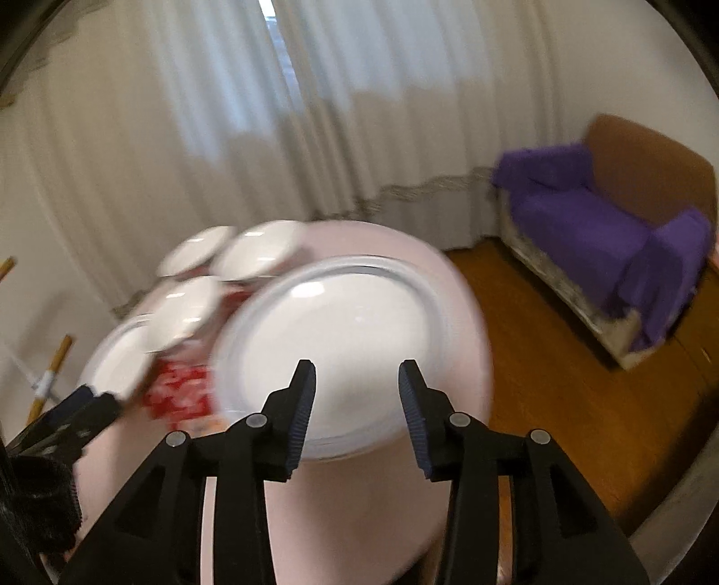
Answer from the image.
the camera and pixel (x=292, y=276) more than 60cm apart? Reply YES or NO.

NO.

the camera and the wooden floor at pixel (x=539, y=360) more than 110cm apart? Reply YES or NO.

NO.

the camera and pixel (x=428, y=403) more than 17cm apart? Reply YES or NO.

NO.

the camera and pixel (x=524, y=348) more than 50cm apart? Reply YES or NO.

YES.

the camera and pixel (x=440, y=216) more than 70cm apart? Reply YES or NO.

YES.

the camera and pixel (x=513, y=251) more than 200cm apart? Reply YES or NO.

NO.

